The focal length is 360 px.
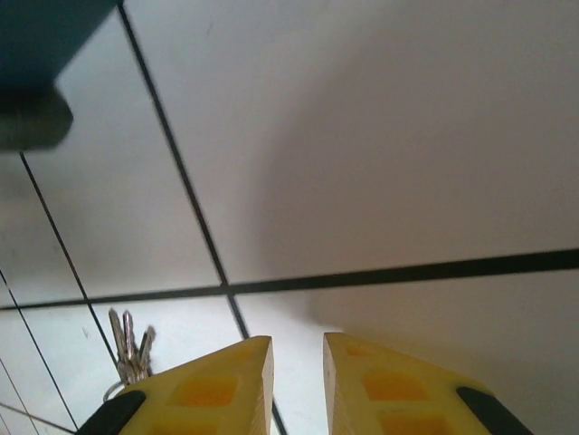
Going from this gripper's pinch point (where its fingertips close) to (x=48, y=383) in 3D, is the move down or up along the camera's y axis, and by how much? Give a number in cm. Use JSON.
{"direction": "down", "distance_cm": 8.0}

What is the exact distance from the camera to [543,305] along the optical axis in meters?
0.069

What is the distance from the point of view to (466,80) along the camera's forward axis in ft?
0.209

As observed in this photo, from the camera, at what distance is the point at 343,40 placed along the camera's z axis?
73mm

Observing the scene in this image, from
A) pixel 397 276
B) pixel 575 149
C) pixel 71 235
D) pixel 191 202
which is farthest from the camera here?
pixel 71 235

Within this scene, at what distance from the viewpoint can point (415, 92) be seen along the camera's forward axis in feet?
0.226

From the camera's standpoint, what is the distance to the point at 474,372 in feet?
0.264

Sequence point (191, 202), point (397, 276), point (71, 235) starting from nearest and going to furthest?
point (397, 276) → point (191, 202) → point (71, 235)

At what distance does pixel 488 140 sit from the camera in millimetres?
65

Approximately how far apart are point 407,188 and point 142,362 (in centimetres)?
14.2

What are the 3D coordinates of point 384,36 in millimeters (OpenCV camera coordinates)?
(18, -36, 69)

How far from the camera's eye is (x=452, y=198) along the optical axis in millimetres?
71

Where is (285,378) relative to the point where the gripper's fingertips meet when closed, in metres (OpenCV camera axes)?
(-0.003, 0.016, 0.022)

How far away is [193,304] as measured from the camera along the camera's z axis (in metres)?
0.129

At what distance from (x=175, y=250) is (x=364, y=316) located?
0.069 metres

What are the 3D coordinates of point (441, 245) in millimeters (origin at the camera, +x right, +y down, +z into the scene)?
(32, 5, 76)

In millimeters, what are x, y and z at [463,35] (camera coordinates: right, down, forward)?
(31, -32, 62)

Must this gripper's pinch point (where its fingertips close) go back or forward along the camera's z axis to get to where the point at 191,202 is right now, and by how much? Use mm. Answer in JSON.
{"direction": "forward", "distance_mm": 19}

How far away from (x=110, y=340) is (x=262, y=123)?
5.67 inches

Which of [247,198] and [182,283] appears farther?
[182,283]

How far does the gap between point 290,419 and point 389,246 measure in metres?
0.076

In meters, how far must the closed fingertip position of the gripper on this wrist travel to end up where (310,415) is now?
0.036

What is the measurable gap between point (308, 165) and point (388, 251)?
0.028 m

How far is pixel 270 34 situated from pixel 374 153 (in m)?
0.036

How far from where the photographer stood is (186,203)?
0.113 m

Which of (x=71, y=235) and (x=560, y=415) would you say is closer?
(x=560, y=415)
